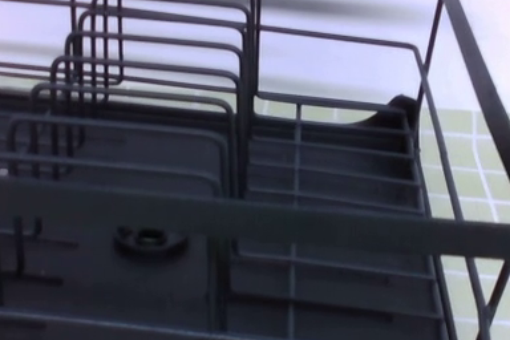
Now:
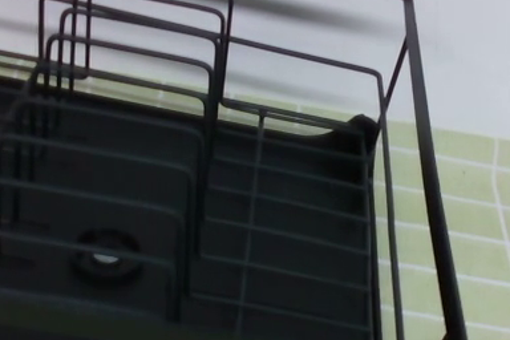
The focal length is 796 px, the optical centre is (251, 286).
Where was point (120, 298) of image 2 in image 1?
[168, 270]
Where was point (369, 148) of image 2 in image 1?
[412, 122]
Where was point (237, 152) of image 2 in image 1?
[276, 140]
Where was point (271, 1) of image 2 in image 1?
out of view
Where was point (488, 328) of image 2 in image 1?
out of view
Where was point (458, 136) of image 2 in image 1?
hidden
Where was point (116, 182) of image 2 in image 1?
[156, 173]
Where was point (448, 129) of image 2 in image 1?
hidden
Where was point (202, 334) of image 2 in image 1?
[258, 204]
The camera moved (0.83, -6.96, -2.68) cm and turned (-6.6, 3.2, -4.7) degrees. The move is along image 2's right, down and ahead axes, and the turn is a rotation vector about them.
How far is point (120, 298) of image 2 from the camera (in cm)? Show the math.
Match in image 1: (168, 270)
Lens distortion: small
Without the rotation = (168, 270) rotated by (6.6, -3.2, 4.7) degrees = (127, 169)
Disparity in y = 169 − 298 = -129 px
Pixels from centre = 169 − 286 = -117 px
Depth = (focal length × move down − pixels from centre × move ahead) / disparity = (796 × (-6.96) − (-117) × (-2.68)) / (-129) = (-5540.16 − 313.56) / (-129) = -5853.72 / (-129) = 45.4 cm
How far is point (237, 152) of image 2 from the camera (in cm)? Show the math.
Match in image 1: (276, 140)
Lens distortion: small
Without the rotation = (276, 140) rotated by (6.6, -3.2, 4.7) degrees = (248, 44)
Disparity in y = 44 − 152 = -108 px
Pixels from centre = 44 − 286 = -242 px
Depth = (focal length × move down − pixels from centre × move ahead) / disparity = (796 × (-6.96) − (-242) × (-2.68)) / (-108) = (-5540.16 − 648.56) / (-108) = -6188.72 / (-108) = 57.3 cm
